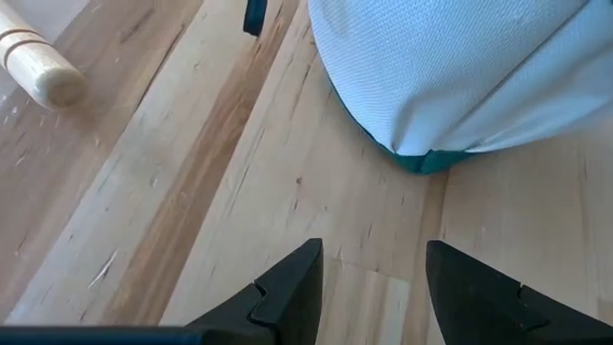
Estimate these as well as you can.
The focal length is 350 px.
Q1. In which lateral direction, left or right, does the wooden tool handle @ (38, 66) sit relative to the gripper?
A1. left

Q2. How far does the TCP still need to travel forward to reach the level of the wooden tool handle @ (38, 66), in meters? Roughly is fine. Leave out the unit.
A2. 0.03

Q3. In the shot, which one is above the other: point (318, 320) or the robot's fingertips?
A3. the robot's fingertips

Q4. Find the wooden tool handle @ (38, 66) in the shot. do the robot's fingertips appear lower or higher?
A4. lower

